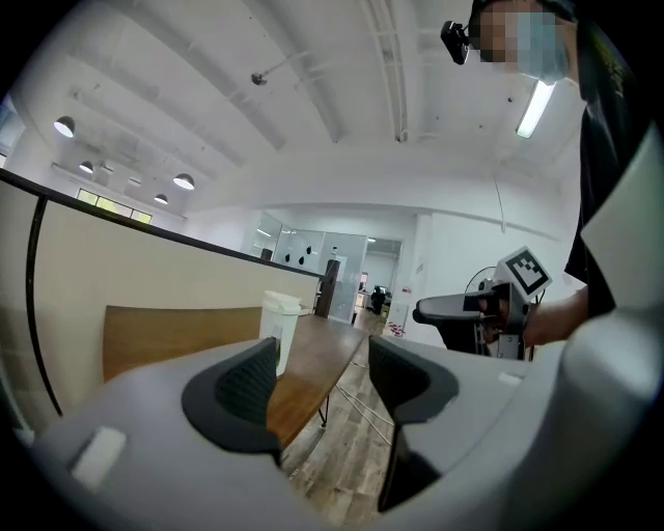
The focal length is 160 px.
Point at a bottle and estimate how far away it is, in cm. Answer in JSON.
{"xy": [281, 325], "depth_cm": 30.6}
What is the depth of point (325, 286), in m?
2.060
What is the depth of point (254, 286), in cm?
83.5
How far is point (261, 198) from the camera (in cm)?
295.8
